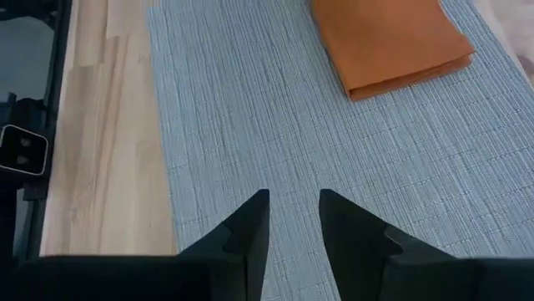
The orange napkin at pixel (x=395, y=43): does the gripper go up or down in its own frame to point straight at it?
To aim directly at the orange napkin at pixel (x=395, y=43), the end effector must shift, in its own frame, up.
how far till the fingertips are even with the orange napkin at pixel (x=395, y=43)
The forward distance from the fingertips along the approach axis to the orange napkin at pixel (x=395, y=43) is 7.4 in.
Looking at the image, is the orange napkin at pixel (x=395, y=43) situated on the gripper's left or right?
The side of the gripper that the orange napkin at pixel (x=395, y=43) is on is the right.
